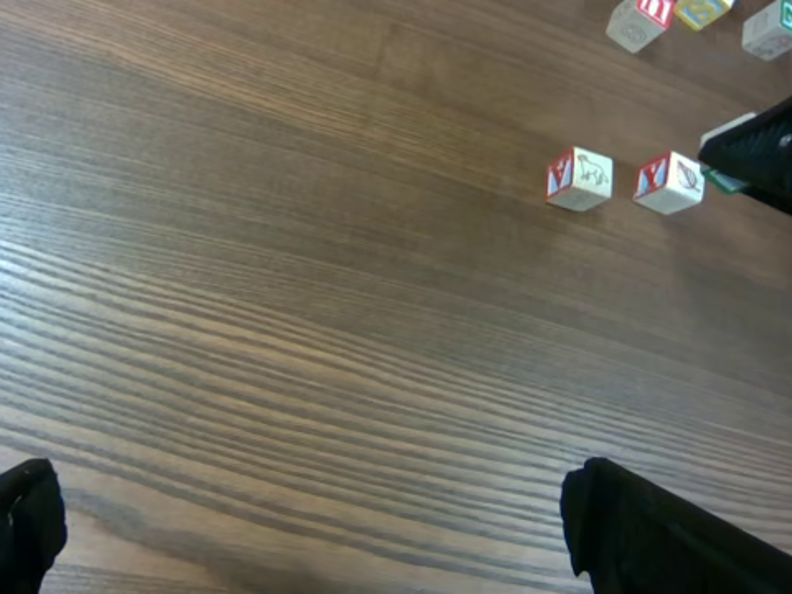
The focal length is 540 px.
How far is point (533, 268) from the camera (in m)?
0.36
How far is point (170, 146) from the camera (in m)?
0.32
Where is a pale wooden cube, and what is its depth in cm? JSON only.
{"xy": [581, 170], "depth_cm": 34.7}
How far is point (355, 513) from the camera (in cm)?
29.9
